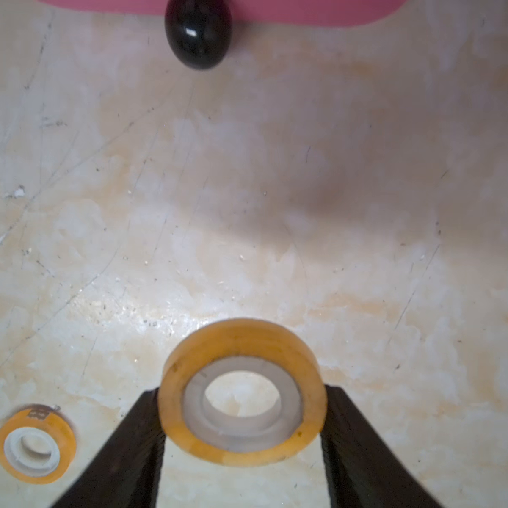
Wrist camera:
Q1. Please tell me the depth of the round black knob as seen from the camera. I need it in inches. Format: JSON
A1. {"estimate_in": 5.0}

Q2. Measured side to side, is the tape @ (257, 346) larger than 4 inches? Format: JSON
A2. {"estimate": false}

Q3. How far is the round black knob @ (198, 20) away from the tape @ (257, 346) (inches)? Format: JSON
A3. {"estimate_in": 5.2}

